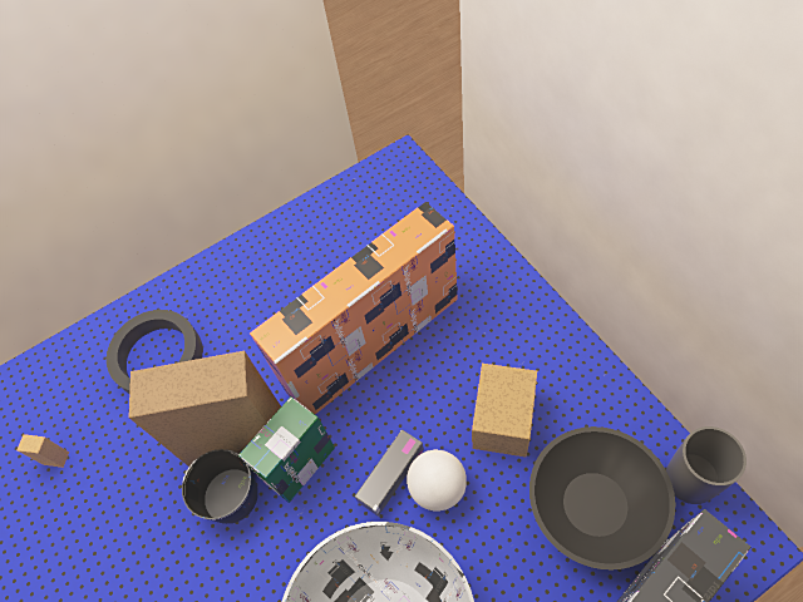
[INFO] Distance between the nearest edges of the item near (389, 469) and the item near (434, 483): 0.2 inches
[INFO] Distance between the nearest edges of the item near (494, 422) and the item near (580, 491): 0.5 inches
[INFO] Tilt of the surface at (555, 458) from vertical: 36°
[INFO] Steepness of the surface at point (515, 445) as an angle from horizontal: 90°
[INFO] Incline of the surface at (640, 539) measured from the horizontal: 50°
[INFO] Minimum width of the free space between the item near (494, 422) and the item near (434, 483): 1.0 inches
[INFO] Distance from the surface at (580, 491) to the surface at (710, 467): 5.0 inches
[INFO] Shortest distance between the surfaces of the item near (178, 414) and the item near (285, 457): 0.2 inches
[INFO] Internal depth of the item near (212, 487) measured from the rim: 1.8 inches
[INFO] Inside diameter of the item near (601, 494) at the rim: 4.7 inches
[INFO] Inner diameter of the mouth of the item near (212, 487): 2.5 inches
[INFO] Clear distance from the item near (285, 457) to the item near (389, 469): 2.1 inches
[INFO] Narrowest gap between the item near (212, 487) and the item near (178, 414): 0.2 inches
